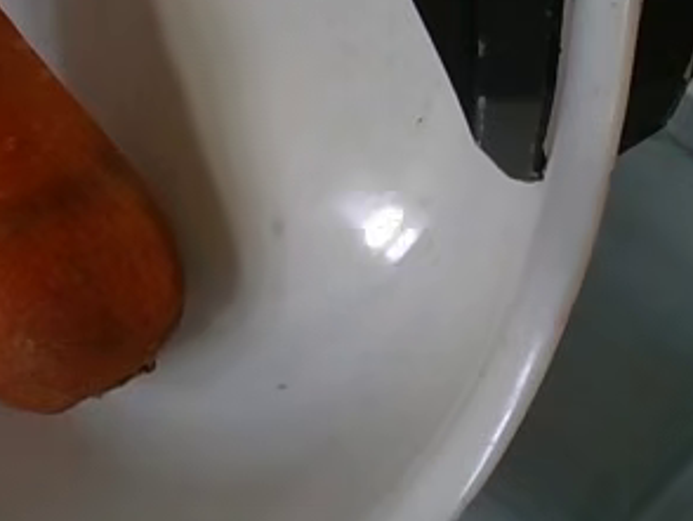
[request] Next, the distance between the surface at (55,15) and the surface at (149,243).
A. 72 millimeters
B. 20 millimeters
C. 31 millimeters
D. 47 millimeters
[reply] D. 47 millimeters
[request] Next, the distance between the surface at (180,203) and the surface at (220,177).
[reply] 8 millimeters
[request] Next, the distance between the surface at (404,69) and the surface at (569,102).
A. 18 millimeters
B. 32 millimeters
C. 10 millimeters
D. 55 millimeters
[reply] D. 55 millimeters
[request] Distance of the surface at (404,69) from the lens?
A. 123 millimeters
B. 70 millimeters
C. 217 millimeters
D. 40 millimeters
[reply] A. 123 millimeters
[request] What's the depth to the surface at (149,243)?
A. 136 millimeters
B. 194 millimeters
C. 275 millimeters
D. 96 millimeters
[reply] A. 136 millimeters
